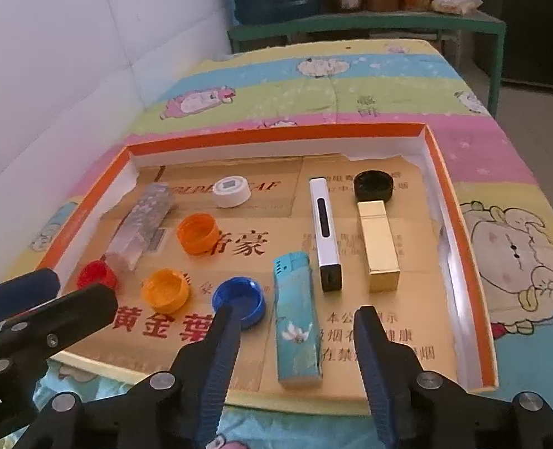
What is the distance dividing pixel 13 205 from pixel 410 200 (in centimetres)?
39.2

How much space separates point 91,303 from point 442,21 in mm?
1003

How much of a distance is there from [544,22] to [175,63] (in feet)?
6.359

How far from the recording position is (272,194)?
278 mm

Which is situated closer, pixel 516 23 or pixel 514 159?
pixel 514 159

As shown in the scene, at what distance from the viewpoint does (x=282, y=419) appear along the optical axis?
149 mm

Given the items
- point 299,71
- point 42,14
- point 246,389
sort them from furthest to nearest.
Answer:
point 299,71, point 42,14, point 246,389

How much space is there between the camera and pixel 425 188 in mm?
249

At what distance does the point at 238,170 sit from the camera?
0.316 meters

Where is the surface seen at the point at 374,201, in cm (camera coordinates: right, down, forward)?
(6.5, -1.5, 22.3)

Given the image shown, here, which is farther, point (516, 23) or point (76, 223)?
point (516, 23)

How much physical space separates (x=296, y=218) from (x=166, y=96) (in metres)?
0.425

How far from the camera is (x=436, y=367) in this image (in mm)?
152

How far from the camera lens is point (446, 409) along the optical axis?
0.207 feet

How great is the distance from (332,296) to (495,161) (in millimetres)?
207

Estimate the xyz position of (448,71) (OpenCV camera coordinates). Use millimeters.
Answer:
(263, -240, 447)

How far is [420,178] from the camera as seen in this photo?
258 millimetres

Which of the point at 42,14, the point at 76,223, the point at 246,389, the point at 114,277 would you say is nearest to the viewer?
the point at 246,389

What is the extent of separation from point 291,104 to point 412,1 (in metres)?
0.734

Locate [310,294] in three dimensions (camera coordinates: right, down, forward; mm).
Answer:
(19, 39, 189)

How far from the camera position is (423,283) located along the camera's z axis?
7.56 inches

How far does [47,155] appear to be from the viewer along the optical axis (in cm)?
34.3

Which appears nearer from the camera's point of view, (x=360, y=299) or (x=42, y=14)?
(x=360, y=299)
